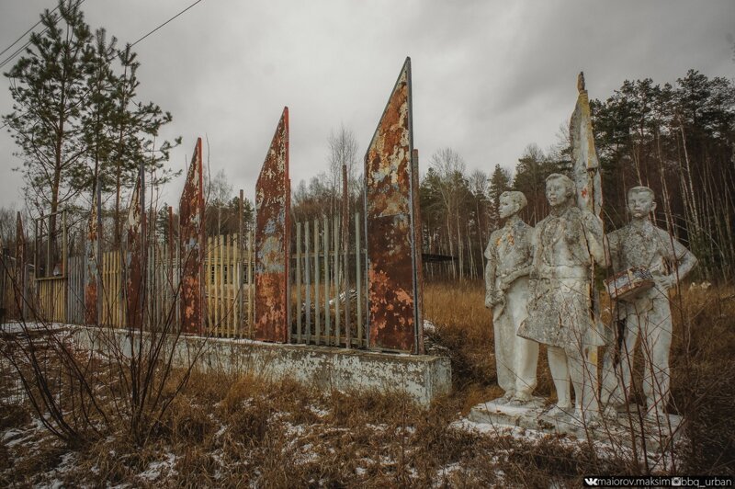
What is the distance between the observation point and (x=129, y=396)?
318 cm

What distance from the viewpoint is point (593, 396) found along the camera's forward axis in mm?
2805

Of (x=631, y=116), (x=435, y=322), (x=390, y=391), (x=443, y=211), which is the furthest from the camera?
(x=443, y=211)

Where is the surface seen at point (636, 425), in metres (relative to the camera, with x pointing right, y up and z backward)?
(1.89, -1.27, -2.64)

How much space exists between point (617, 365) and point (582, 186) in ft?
4.81

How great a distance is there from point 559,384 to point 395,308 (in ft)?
5.24

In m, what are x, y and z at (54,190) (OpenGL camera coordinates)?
(-9.05, 1.56, -10.84)

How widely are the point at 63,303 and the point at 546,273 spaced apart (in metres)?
9.86

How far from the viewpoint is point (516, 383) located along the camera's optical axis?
10.7 ft

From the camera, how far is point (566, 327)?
2834mm

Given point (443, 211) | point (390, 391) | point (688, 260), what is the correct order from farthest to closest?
point (443, 211), point (390, 391), point (688, 260)

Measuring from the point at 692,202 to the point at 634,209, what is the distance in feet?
43.9

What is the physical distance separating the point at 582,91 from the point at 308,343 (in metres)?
3.74

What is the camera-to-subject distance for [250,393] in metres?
3.91

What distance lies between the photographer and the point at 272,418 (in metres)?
3.32

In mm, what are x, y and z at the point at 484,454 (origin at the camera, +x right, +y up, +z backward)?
(783, -1403, -2504)

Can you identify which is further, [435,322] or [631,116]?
[631,116]

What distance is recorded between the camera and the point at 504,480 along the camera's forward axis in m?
2.20

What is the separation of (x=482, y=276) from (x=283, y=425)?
18.9 metres

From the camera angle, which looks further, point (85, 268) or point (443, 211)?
point (443, 211)

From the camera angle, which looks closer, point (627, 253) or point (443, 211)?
point (627, 253)

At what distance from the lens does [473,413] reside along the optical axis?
314 cm

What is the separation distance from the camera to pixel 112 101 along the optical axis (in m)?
11.0
